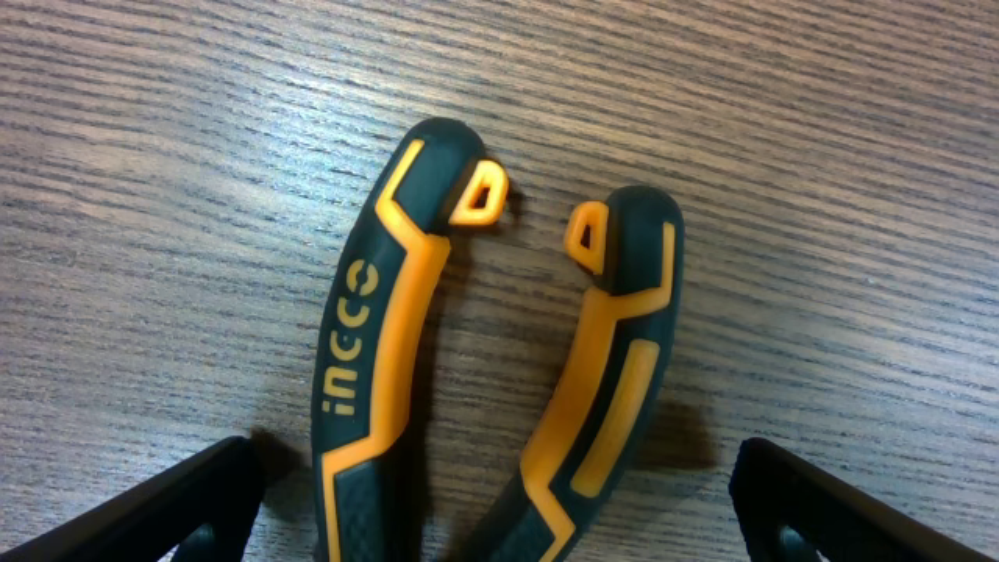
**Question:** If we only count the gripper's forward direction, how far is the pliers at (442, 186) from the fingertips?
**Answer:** About 0.5 centimetres.

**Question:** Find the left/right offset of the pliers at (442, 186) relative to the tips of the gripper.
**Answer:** My estimate is 0.8 centimetres left.

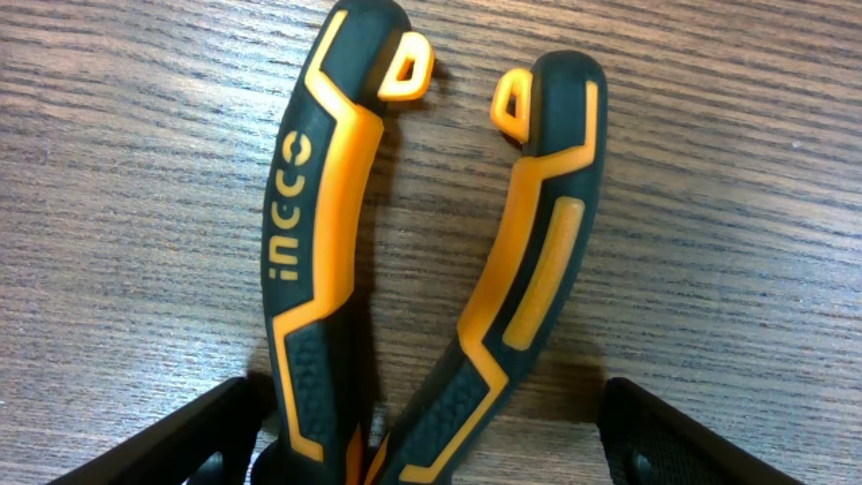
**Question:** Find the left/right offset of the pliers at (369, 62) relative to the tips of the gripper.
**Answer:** My estimate is 0.9 centimetres left.

